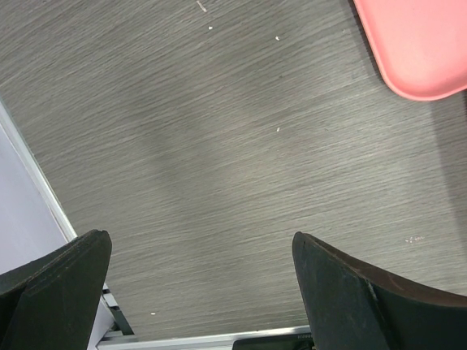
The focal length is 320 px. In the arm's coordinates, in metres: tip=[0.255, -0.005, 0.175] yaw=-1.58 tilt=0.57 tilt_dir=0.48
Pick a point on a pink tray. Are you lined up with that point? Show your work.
Pink tray: at (417, 36)
Where the gripper would land: (252, 154)
Gap right in the picture ≈ 0.112 m
Gap up in the picture ≈ 0.096 m
Picture right, in the arm's axes = (cos(yaw), sin(yaw)) = (cos(-1.58), sin(-1.58)) = (-0.009, -1.000)
Picture up, in the arm's axes = (-sin(yaw), cos(yaw)) = (1.000, -0.009)
Move = gap right · picture right + gap up · picture up = 0.112 · (-0.009, -1.000) + 0.096 · (1.000, -0.009) = (0.095, -0.113) m
New position = tip + move = (0.255, -0.005) + (0.095, -0.113) = (0.350, -0.118) m
Length of the move = √(0.095² + (-0.113)²) = 0.148 m
Lined up (within 0.02 m)? 0.148 ≥ 0.02, so no
